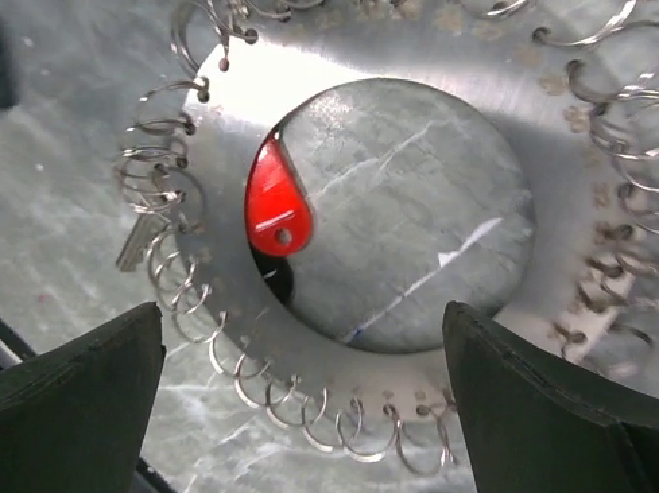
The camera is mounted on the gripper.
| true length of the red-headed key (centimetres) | 3.0 |
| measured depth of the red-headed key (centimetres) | 16.9 |
